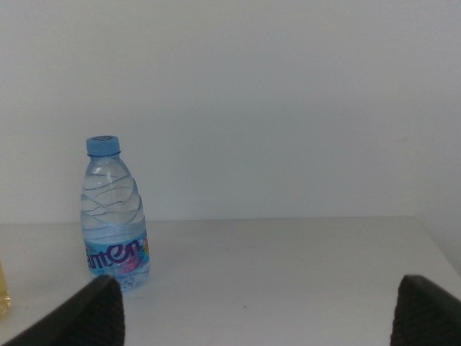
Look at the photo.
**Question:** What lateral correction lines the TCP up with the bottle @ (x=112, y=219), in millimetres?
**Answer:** left: 133

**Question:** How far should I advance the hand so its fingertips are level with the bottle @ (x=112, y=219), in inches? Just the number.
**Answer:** 13

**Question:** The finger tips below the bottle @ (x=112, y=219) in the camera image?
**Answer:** yes

